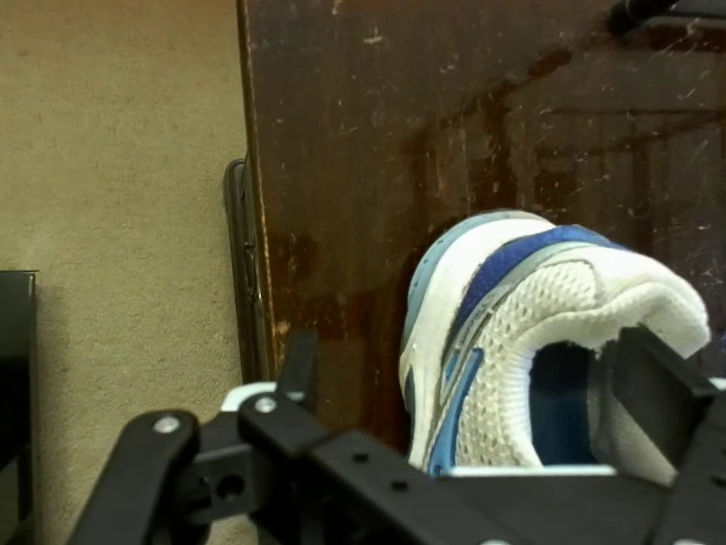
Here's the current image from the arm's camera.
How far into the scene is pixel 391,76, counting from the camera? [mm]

273 mm or so.

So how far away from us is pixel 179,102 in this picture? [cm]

Roughly 98.6 cm.

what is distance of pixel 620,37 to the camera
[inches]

It's about 12.0 in away.

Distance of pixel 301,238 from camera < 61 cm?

Yes

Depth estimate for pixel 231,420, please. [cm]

About 11.8 cm from the camera.

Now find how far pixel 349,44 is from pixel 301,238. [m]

roughly 0.096 m

